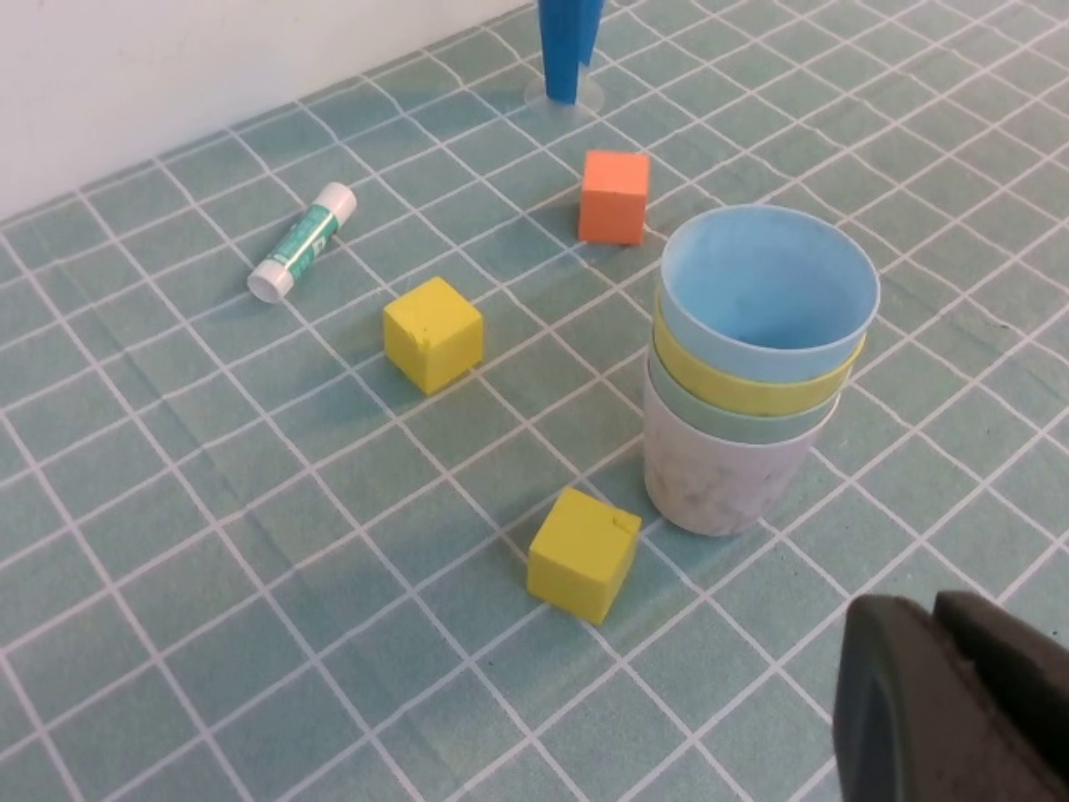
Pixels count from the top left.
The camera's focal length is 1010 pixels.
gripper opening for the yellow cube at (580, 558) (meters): 0.04
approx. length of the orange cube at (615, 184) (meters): 0.05
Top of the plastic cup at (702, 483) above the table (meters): 0.08
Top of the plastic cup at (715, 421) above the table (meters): 0.10
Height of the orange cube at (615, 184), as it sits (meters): 0.03
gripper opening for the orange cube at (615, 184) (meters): 0.04
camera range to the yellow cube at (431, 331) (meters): 0.47
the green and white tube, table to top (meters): 0.02
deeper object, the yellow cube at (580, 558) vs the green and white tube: green and white tube
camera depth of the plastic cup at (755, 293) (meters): 0.39
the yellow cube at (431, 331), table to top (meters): 0.04
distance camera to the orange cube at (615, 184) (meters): 0.55
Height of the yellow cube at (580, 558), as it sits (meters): 0.04
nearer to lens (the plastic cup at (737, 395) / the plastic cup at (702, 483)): plastic cup at (737, 395)
